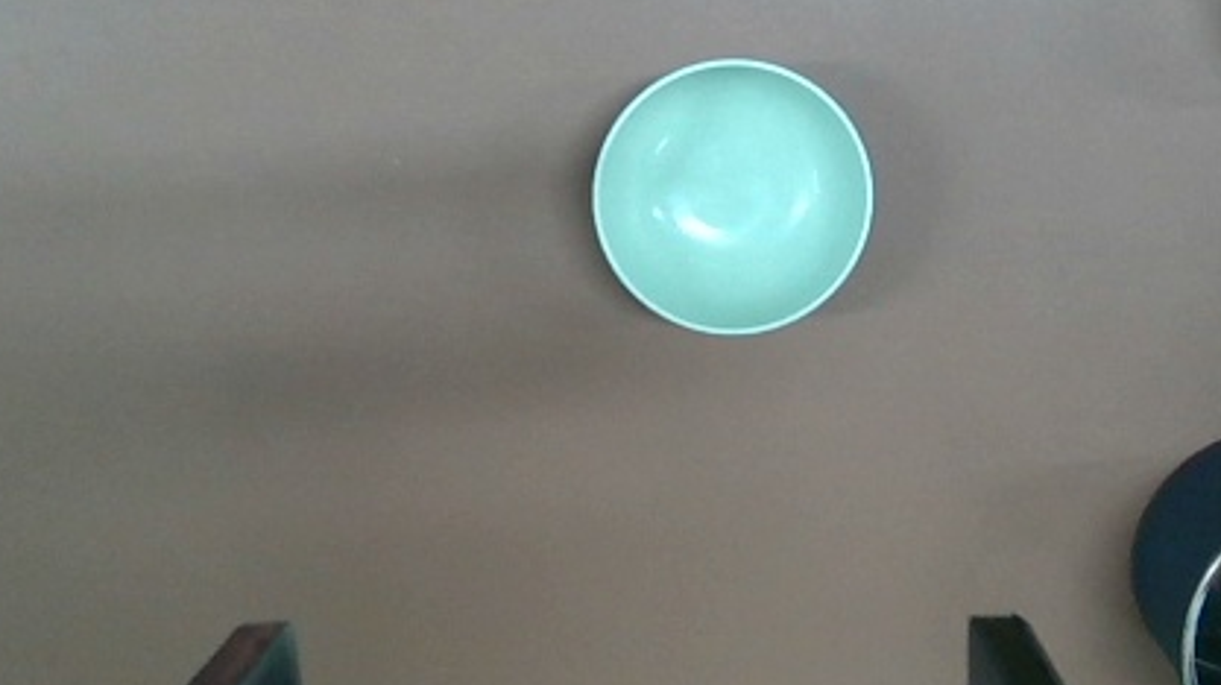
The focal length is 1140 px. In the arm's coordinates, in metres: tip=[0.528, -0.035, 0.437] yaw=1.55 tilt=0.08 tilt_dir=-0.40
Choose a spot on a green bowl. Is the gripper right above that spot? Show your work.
Green bowl: at (736, 185)
Where the gripper would land: (707, 182)
Offset right in the picture ≈ 0.015 m
Offset up in the picture ≈ -0.002 m
Picture right, in the arm's axes = (cos(yaw), sin(yaw)) = (cos(1.55), sin(1.55)) = (0.021, 1.000)
Picture up, in the arm's axes = (-sin(yaw), cos(yaw)) = (-1.000, 0.021)
Move = offset right × picture right + offset up × picture up = 0.015 × (0.021, 1.000) + (-0.002) × (-1.000, 0.021) = (0.002, 0.015) m
Target = tip + move = (0.528, -0.035) + (0.002, 0.015) = (0.530, -0.020) m
Length of the move = √(0.002² + 0.015²) = 0.015 m
Lined up (within 0.02 m)? 0.015 < 0.02, so yes
